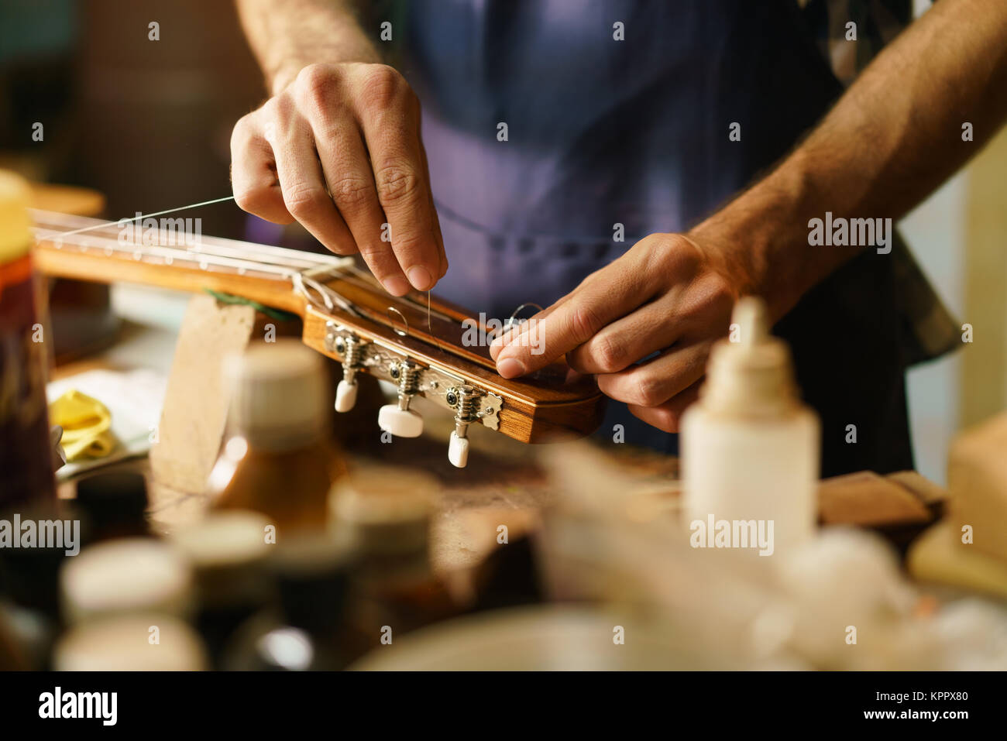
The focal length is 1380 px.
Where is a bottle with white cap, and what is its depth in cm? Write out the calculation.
Pixel: (750, 440)
Edges: (746, 297), (752, 549)
Apparent size = √((752 - 746)² + (549 - 297)²) = 252 px
True size ≈ 9.6 cm
Depth = focal length · true size / apparent size = 1380 · 9.6 / 252 = 52.6 cm
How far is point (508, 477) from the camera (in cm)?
80.0
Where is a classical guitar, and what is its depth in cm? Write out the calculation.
Pixel: (338, 327)
Edges: (36, 210), (599, 420)
Apparent size = √((599 - 36)² + (420 - 210)²) = 601 px
True size ≈ 37.1 cm
Depth = focal length · true size / apparent size = 1380 · 37.1 / 601 = 85.2 cm
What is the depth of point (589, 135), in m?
1.077
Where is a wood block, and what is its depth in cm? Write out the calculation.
Pixel: (198, 394)
Edges: (174, 488), (221, 305)
Apparent size = √((221 - 174)² + (488 - 305)²) = 189 px
True size ≈ 11.9 cm
Depth = focal length · true size / apparent size = 1380 · 11.9 / 189 = 86.9 cm
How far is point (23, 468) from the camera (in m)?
0.552
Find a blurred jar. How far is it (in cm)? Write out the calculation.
Pixel: (278, 438)
Edges: (278, 341), (278, 530)
Apparent size = 530 - 341 = 189 px
True size ≈ 7.4 cm
Depth = focal length · true size / apparent size = 1380 · 7.4 / 189 = 54.0 cm
